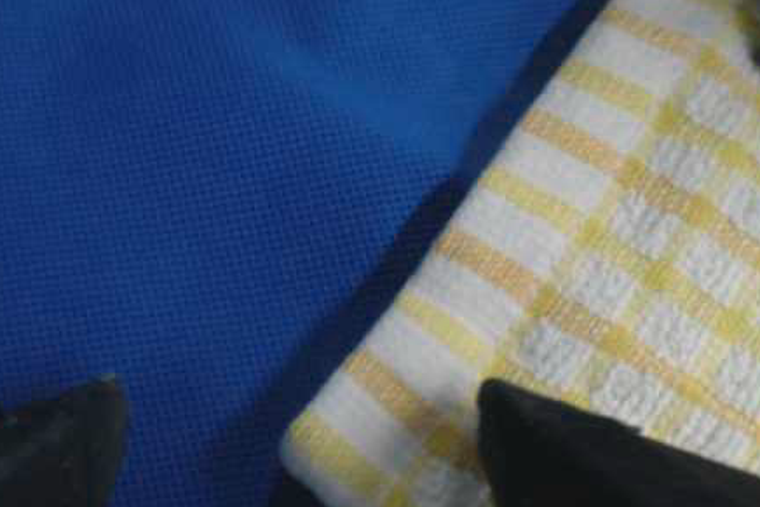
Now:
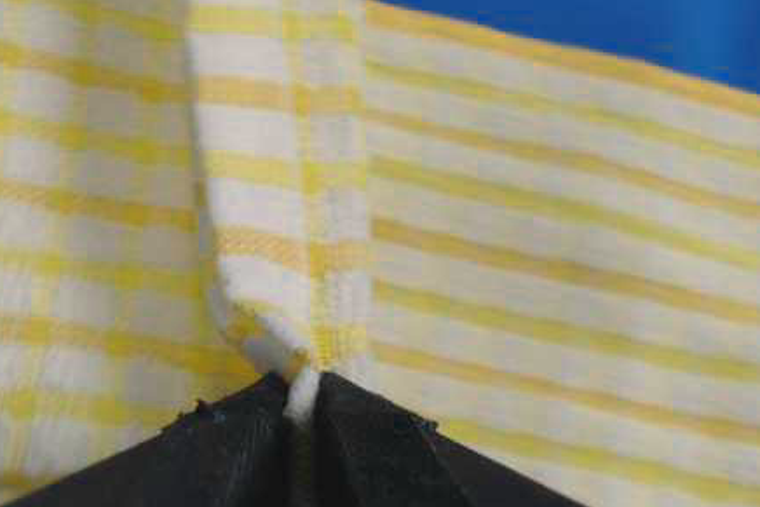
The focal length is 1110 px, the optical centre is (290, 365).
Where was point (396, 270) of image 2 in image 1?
out of view
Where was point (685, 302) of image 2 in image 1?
out of view
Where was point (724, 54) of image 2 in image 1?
out of view
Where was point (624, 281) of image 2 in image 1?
out of view
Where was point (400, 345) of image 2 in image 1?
out of view
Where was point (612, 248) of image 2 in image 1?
out of view
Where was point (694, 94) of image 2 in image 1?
out of view
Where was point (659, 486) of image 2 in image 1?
out of view
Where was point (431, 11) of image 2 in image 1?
out of view
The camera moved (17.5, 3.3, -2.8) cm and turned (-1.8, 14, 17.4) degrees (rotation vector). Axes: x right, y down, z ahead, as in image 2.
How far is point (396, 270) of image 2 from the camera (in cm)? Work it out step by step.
Match in image 1: out of view, so can't triangulate
Depth by eye ≈ 22.9 cm
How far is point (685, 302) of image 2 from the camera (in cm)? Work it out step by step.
Match in image 1: out of view, so can't triangulate
Depth by eye ≈ 23.8 cm
